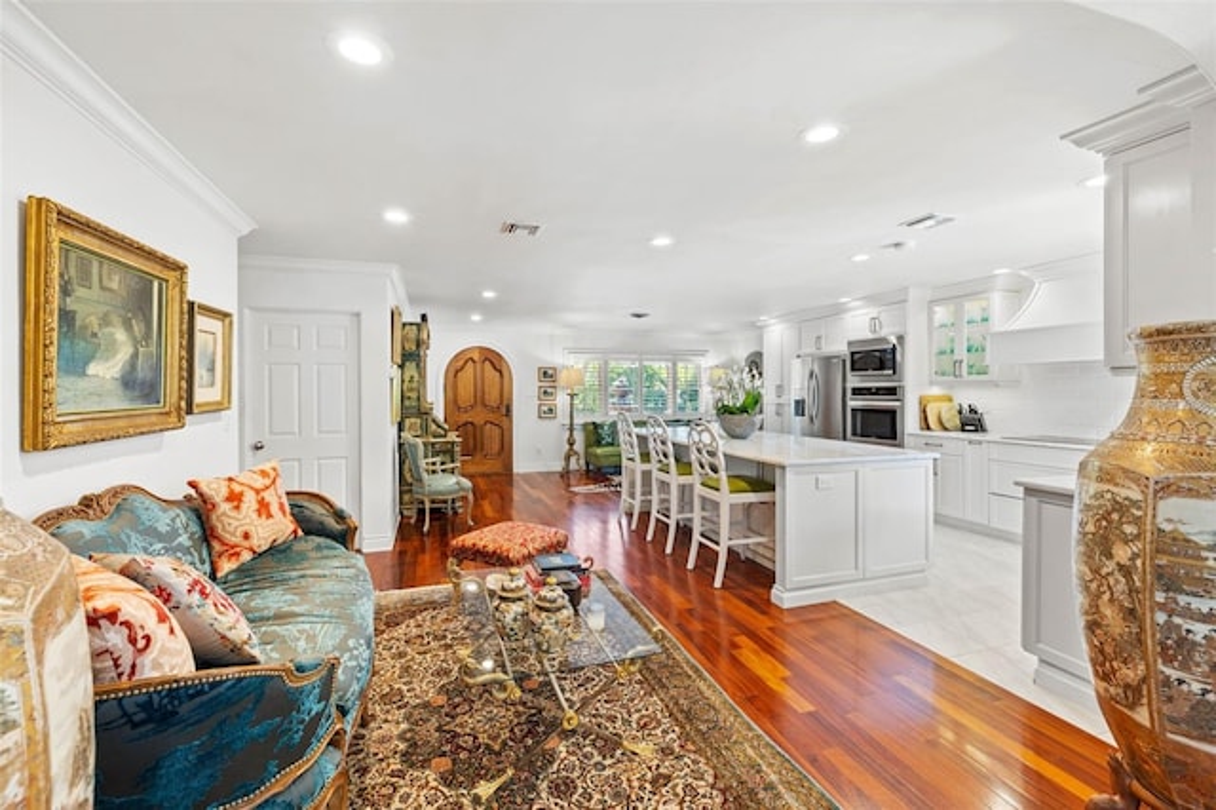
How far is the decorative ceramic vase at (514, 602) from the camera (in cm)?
216.6
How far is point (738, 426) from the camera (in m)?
4.555
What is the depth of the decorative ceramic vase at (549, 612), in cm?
210.4
